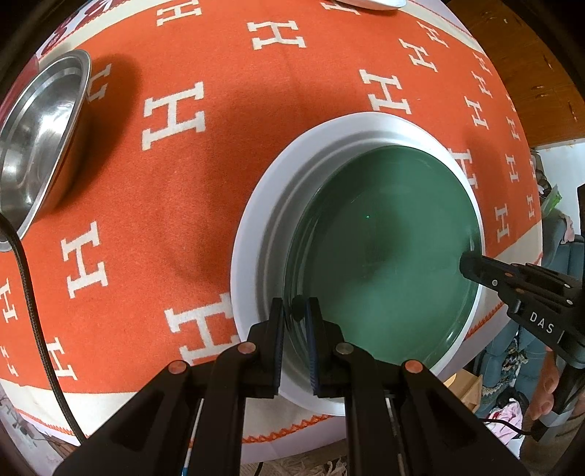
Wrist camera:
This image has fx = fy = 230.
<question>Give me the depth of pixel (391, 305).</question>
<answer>5.5 inches</answer>
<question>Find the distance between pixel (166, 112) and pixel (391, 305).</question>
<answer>8.1 inches</answer>
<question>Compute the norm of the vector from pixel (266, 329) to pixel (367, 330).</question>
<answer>3.1 inches</answer>
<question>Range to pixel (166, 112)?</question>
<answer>4.6 inches</answer>
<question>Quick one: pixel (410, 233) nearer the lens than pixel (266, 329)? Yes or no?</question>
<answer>No</answer>
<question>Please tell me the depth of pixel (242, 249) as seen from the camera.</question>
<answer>4.5 inches</answer>
